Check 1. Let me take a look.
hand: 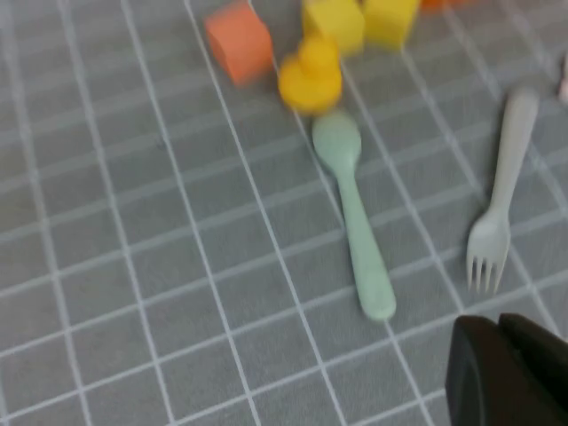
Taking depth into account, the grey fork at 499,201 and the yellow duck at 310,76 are 16.5 centimetres apart.
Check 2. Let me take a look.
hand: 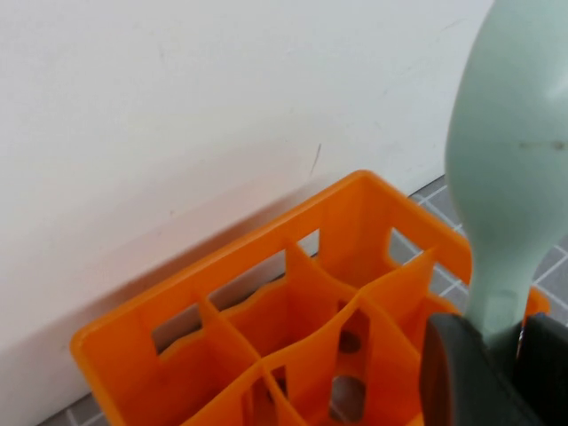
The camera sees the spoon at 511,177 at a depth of 9.9 centimetres.
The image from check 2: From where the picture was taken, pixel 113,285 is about 36.0 centimetres away.
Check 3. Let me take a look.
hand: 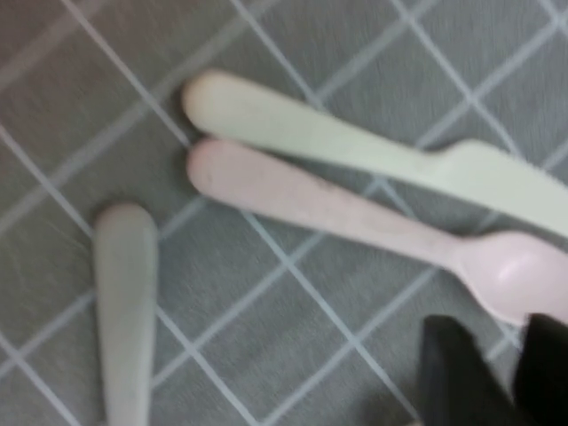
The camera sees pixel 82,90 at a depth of 21.5 centimetres.
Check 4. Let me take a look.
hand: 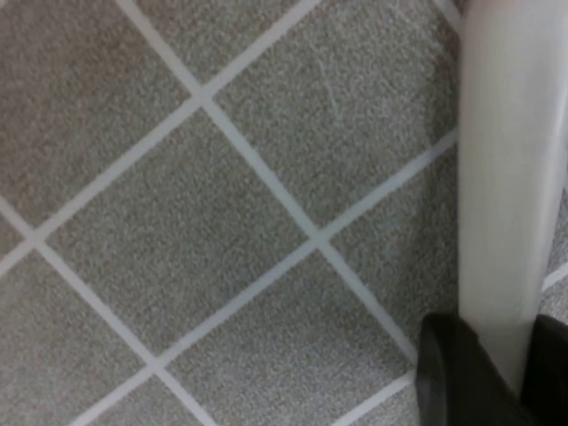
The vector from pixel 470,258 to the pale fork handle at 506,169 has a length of 1.9 centimetres.
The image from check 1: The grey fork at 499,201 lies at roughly 38.4 centimetres from the camera.
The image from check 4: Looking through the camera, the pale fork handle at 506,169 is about 10.4 centimetres away.
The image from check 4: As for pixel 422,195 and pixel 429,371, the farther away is pixel 422,195.
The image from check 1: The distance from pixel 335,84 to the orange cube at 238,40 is 8.0 centimetres.
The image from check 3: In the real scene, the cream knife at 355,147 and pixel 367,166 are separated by 0.9 centimetres, point to point.
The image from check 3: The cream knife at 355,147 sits 21.6 centimetres from the camera.
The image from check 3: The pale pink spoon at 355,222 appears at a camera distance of 21.6 centimetres.
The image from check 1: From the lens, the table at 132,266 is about 38.3 centimetres away.
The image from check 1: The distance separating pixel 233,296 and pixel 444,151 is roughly 19.0 centimetres.
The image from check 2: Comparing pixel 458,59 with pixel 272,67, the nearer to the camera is pixel 272,67.
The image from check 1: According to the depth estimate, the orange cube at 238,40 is 40.5 centimetres from the camera.
